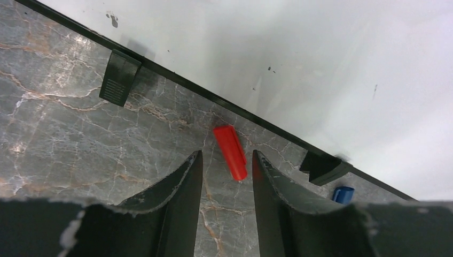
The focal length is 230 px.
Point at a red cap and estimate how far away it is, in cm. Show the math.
Position in the image: (231, 152)
Edge pixels: (222, 126), (244, 178)
Span in the image = √((244 - 222)² + (178 - 126)²) = 56 px
True span ≈ 4.1 cm
Distance = focal length × true span / span in the image = 230 × 4.1 / 56 = 16.8 cm
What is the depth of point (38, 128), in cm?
12.9
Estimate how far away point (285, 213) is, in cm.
6.3
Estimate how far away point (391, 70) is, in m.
0.105
